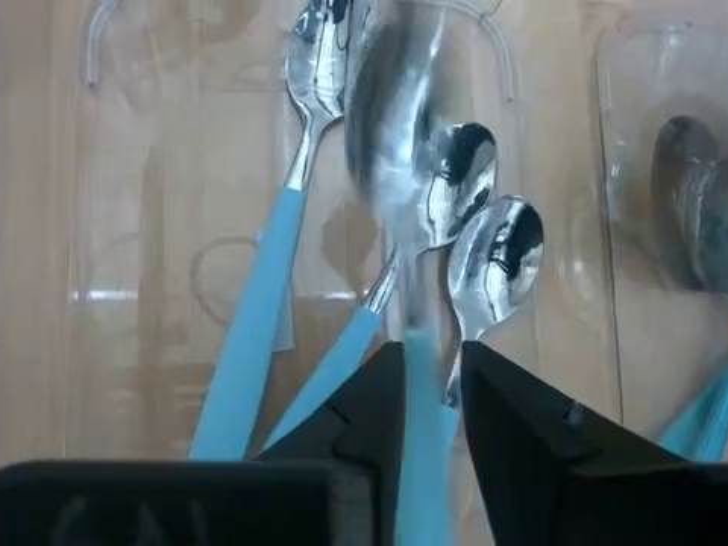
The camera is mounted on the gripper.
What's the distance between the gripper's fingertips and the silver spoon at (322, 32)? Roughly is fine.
Distance is 11 centimeters.
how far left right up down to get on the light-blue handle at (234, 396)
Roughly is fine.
5 centimeters to the left and 3 centimeters down, then it's aligned.
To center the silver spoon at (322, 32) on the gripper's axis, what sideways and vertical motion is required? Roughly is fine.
In the end effector's frame, pointing the fingers straight at the silver spoon at (322, 32) calls for a shift of 3 centimeters to the left and 7 centimeters up.
